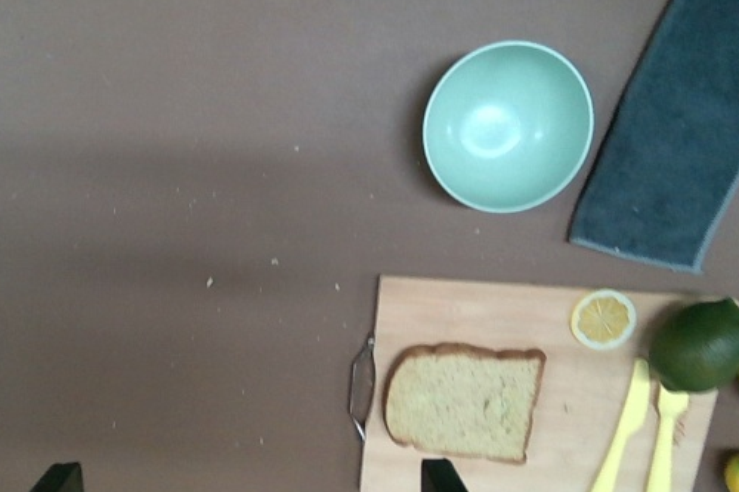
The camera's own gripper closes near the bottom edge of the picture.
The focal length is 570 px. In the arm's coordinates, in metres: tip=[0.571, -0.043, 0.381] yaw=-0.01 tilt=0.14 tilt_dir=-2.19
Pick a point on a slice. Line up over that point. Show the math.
Slice: pixel (457, 399)
Spot straight below the gripper: (309, 229)
Error right in the image ≈ 0.141 m
Error up in the image ≈ -0.160 m
Image right, in the arm's axes = (cos(yaw), sin(yaw)) = (cos(-0.01), sin(-0.01)) = (1.000, -0.010)
Image up, in the arm's axes = (-sin(yaw), cos(yaw)) = (0.010, 1.000)
Move = error right × image right + error up × image up = 0.141 × (1.000, -0.010) + (-0.160) × (0.010, 1.000) = (0.139, -0.161) m
New position = tip + move = (0.571, -0.043) + (0.139, -0.161) = (0.710, -0.204) m
Length of the move = √(0.139² + (-0.161)²) = 0.213 m
Lined up before moving (within 0.02 m)? 0.213 ≥ 0.02, so no
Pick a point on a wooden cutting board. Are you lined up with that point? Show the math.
Wooden cutting board: pixel (497, 316)
Spot straight below the gripper: (309, 229)
Error right in the image ≈ 0.176 m
Error up in the image ≈ -0.081 m
Image right, in the arm's axes = (cos(yaw), sin(yaw)) = (cos(-0.01), sin(-0.01)) = (1.000, -0.010)
Image up, in the arm's axes = (-sin(yaw), cos(yaw)) = (0.010, 1.000)
Move = error right × image right + error up × image up = 0.176 × (1.000, -0.010) + (-0.081) × (0.010, 1.000) = (0.175, -0.083) m
New position = tip + move = (0.571, -0.043) + (0.175, -0.083) = (0.746, -0.126) m
Length of the move = √(0.175² + (-0.083)²) = 0.194 m
Lined up (within 0.02 m)? 0.194 ≥ 0.02, so no
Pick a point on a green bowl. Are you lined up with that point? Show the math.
Green bowl: pixel (510, 114)
Spot straight below the gripper: (309, 229)
Error right in the image ≈ 0.173 m
Error up in the image ≈ 0.103 m
Image right, in the arm's axes = (cos(yaw), sin(yaw)) = (cos(-0.01), sin(-0.01)) = (1.000, -0.010)
Image up, in the arm's axes = (-sin(yaw), cos(yaw)) = (0.010, 1.000)
Move = error right × image right + error up × image up = 0.173 × (1.000, -0.010) + 0.103 × (0.010, 1.000) = (0.174, 0.101) m
New position = tip + move = (0.571, -0.043) + (0.174, 0.101) = (0.745, 0.058) m
Length of the move = √(0.174² + 0.101²) = 0.201 m
Lined up (within 0.02 m)? 0.201 ≥ 0.02, so no
